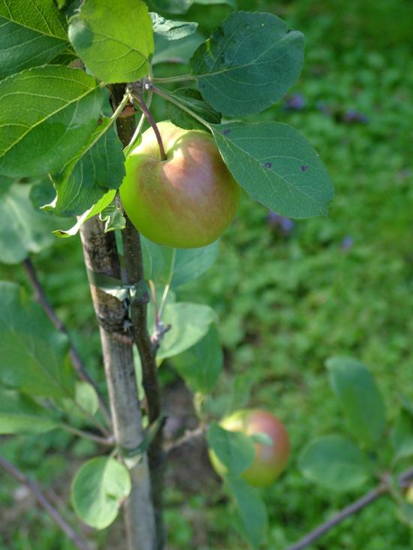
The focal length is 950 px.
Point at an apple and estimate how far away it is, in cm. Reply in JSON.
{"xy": [179, 188], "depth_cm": 49.4}
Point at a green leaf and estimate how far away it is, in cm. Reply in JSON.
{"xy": [276, 166], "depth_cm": 48.1}
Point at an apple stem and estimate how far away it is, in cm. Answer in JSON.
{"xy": [151, 122], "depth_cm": 48.7}
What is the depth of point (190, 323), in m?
0.663
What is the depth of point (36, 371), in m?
0.700
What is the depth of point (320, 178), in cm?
48.4
